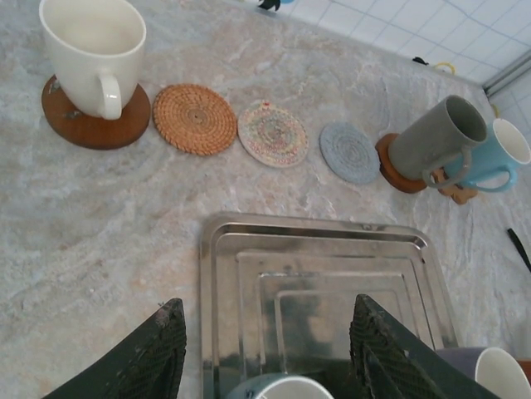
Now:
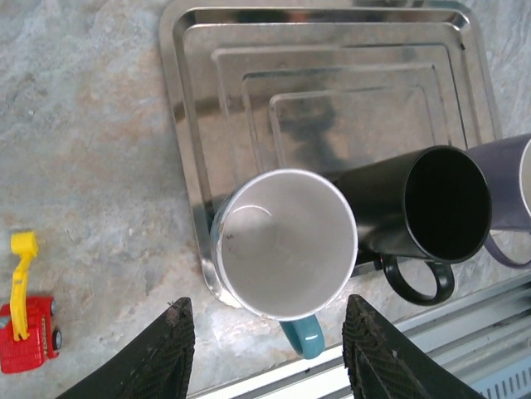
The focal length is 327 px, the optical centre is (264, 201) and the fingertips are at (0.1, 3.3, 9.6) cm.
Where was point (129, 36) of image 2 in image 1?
[177, 238]
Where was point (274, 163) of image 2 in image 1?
[274, 348]
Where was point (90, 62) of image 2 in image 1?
[145, 255]
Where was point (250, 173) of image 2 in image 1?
[254, 357]
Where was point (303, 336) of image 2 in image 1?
out of view
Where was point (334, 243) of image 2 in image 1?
out of view
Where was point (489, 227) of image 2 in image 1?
out of view
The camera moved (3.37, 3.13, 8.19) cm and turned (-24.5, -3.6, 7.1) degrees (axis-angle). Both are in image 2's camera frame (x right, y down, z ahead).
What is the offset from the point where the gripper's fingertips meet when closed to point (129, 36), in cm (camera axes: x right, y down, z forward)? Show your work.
Same point in image 1: (177, 238)
Lens distortion: small
Corrected for the turn = (177, 238) rotated by (24.5, 3.6, -7.1) degrees = (192, 105)
Shift in y = 105 - 36 = 69 px
Pixels from centre = 105 - 201 = -96 px
Depth = (focal length · move down - pixels from centre · move ahead) / shift = (327 · 3.13 - (-96) · 8.19) / 69 = (1023.51 - (-786.24)) / 69 = 1809.75 / 69 = 26.2 cm
Right of the camera ≈ -11.0 cm
Down from the camera ≈ -13.3 cm
Offset = (right, down, depth) - fingertips = (-11.0, -13.3, 26.2) - (0.1, 3.3, 9.6) = (-11.1, -16.6, 16.6) cm
Between the fingers? no
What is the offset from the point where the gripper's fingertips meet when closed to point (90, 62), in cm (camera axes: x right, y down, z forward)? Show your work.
Same point in image 1: (145, 255)
Lens distortion: small
Corrected for the turn = (145, 255) rotated by (24.5, 3.6, -7.1) degrees = (165, 127)
Shift in x = 165 - 90 = 75 px
Pixels from centre = 165 - 264 = -99 px
Depth = (focal length · move right - pixels from centre · move ahead) / shift = (327 · 3.37 - (-99) · 8.19) / 75 = (1101.99 - (-810.81)) / 75 = 1912.8 / 75 = 25.5 cm
Right of the camera ≈ -13.8 cm
Down from the camera ≈ -10.9 cm
Offset = (right, down, depth) - fingertips = (-13.8, -10.9, 25.5) - (0.1, 3.3, 9.6) = (-13.9, -14.2, 15.9) cm
Between the fingers? no
